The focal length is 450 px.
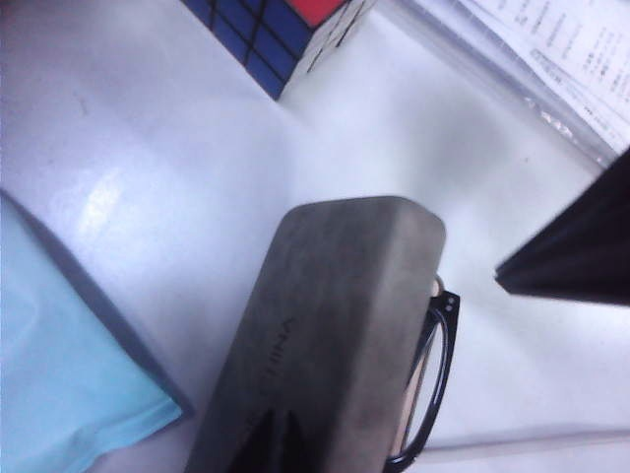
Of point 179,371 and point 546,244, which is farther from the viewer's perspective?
point 179,371

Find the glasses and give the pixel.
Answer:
[438, 374]

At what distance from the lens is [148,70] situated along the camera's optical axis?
0.581ft

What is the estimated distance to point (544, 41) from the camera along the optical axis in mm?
225

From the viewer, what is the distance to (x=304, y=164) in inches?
7.54

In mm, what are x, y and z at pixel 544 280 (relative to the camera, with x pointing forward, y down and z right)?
(145, 14, 72)

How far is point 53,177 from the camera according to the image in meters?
0.164

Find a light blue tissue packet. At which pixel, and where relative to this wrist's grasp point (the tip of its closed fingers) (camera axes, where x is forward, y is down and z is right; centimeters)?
(60,344), offset (3.5, -0.7, -6.7)

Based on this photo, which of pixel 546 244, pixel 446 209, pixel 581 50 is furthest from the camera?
pixel 581 50

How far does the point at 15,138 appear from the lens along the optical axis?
16.1cm

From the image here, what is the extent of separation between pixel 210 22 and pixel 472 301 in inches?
6.46

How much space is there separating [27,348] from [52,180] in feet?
0.215

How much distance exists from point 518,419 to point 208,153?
186mm

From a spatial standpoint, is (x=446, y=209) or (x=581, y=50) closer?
(x=446, y=209)

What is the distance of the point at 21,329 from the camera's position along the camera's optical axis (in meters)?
0.126

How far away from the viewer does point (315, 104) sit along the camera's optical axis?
0.196 m

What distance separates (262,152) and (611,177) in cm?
12.5

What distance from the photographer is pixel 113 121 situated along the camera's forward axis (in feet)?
0.563

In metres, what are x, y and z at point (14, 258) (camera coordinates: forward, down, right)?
(0.129, 0.006, -0.089)
